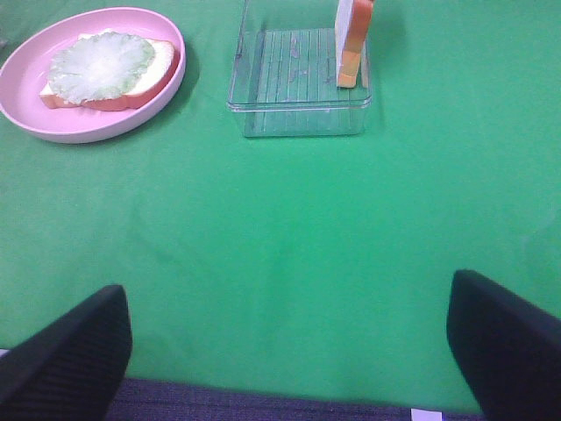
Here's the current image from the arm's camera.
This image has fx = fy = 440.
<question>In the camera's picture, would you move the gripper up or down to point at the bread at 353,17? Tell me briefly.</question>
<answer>Go up to aim at the bread at 353,17.</answer>
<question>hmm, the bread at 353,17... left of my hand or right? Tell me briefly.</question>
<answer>Going by the photo, right.</answer>
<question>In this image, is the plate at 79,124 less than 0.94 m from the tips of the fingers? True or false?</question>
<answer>True.</answer>
